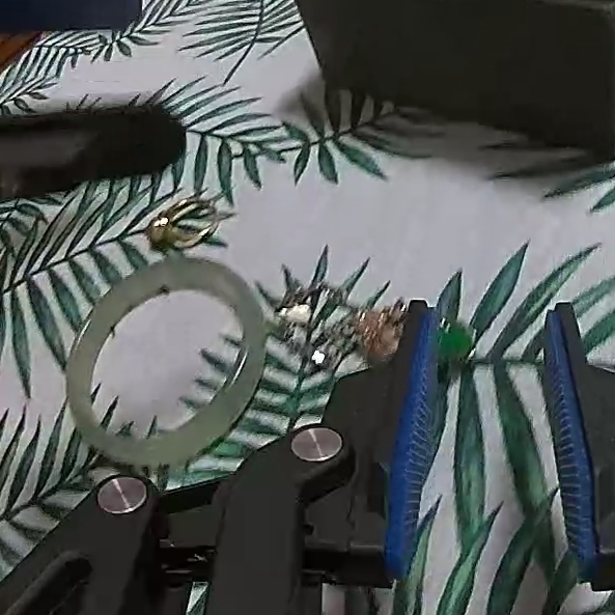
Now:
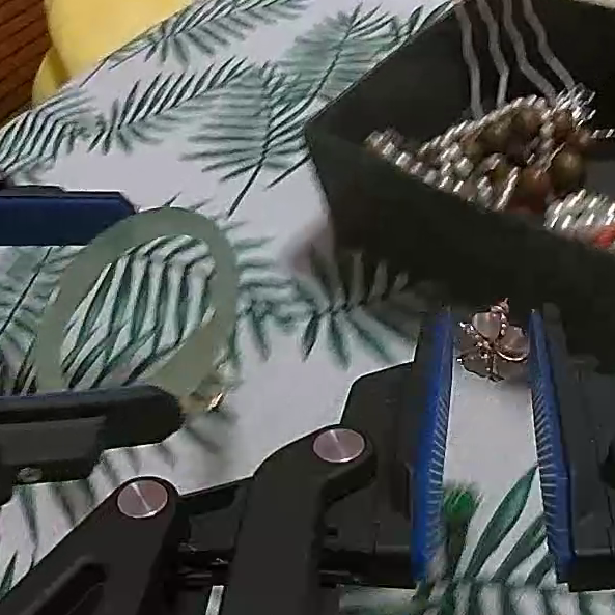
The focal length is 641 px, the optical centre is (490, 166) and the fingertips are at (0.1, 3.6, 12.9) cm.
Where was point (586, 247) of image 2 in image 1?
[550, 3]
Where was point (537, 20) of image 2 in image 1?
out of view
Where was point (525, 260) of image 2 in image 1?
[498, 45]
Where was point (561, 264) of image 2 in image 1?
[530, 34]
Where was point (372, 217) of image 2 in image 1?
[356, 41]
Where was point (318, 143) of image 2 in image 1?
out of view
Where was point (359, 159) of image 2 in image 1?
out of view
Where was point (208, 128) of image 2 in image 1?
[204, 23]
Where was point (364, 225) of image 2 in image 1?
[349, 53]
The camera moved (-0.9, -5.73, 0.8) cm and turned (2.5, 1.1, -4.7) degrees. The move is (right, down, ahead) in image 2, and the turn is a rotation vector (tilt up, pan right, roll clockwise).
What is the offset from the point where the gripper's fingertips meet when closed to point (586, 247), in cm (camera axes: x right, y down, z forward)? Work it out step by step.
Same point in image 1: (550, 3)
Lens distortion: small
Without the rotation = (550, 3) rotated by (-2.5, -1.1, 4.7) degrees = (549, 38)
Disparity in y = 38 − 247 = -209 px
Pixels from centre = 38 − 166 = -128 px
Depth = (focal length × move down − pixels from centre × move ahead) ÷ disparity = (641 × (-5.73) − (-128) × 0.8) ÷ (-209) = (-3672.93 − (-102.4)) ÷ (-209) = -3570.53 ÷ (-209) = 17.1 cm
Right of the camera = (x − centre x) × depth ÷ focal length = (586 − 490) × 17.1 ÷ 641 = 2.6 cm
Down from the camera = (y − centre y) × depth ÷ focal length = (247 − 166) × 17.1 ÷ 641 = 2.2 cm
From the fingertips = (right, down, depth) − fingertips = (2.6, 2.2, 17.1) − (0.1, 3.6, 12.9) = (2.5, -1.4, 4.2) cm
Between the fingers? no
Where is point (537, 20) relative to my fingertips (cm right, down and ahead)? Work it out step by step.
Same point in image 1: out of view, so can't triangulate
Depth ≈ 28.2 cm
Right of the camera ≈ 2.1 cm
Down from the camera ≈ -6.6 cm
From the fingertips = (right, down, depth) − fingertips = (2.1, -6.6, 28.2) − (0.1, 3.6, 12.9) = (2.0, -10.2, 15.3) cm
Between the fingers? no
